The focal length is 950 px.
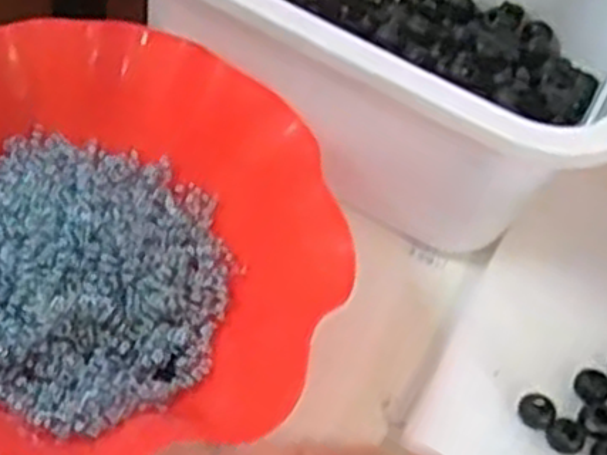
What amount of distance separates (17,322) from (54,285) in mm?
23

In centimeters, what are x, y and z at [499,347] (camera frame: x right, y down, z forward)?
(8.9, 5.5, 47.3)

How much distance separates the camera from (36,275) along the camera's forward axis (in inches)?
16.09

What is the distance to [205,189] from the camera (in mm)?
480

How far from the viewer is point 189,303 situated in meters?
0.442

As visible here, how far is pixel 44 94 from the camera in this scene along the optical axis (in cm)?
46.8

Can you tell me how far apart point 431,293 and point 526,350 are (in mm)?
51

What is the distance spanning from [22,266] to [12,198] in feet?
0.121

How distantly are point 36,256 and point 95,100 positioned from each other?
101 mm

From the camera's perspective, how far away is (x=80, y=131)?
478 mm

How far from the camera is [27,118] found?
47.0 cm

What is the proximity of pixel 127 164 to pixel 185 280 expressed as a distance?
71 mm

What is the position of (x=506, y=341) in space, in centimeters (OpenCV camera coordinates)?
(9.3, 5.3, 47.6)

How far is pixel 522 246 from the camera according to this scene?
51.0 cm

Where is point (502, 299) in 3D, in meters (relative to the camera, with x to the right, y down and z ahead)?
(0.094, 0.034, 0.490)

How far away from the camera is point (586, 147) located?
415 millimetres

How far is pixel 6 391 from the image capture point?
15.63 inches

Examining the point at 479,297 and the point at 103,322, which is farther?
the point at 479,297

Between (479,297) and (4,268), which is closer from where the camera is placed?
(4,268)

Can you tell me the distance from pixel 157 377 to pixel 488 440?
0.147m

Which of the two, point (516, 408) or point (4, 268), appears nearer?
point (4, 268)
